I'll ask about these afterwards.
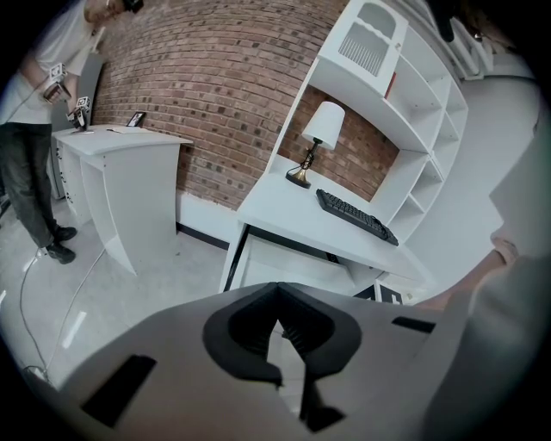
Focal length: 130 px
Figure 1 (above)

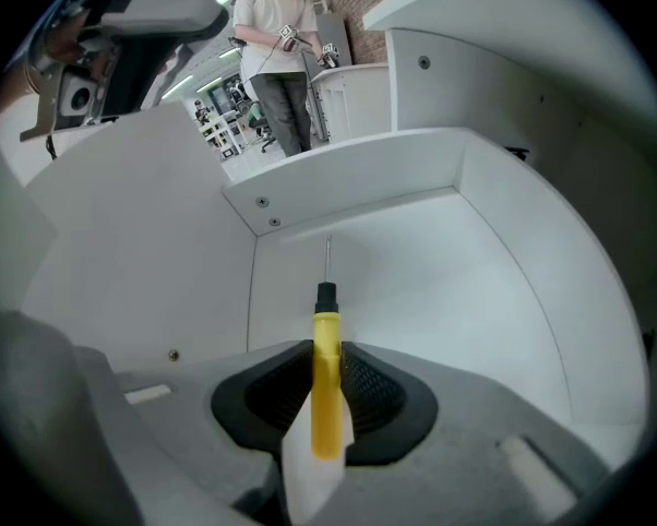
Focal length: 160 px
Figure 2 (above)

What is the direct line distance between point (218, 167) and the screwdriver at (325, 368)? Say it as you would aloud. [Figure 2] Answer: Twenty-two centimetres.
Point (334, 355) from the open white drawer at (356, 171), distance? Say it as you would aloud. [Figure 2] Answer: Seventeen centimetres.
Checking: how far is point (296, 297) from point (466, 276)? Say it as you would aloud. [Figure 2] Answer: Seventeen centimetres.
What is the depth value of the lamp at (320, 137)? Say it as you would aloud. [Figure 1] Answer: Forty-four centimetres.
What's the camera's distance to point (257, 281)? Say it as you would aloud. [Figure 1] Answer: Thirty-three centimetres.
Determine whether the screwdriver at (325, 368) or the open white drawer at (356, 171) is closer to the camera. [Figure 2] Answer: The screwdriver.
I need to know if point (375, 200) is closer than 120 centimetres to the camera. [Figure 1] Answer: Yes.
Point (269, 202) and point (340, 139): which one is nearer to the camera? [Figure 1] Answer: Point (269, 202).
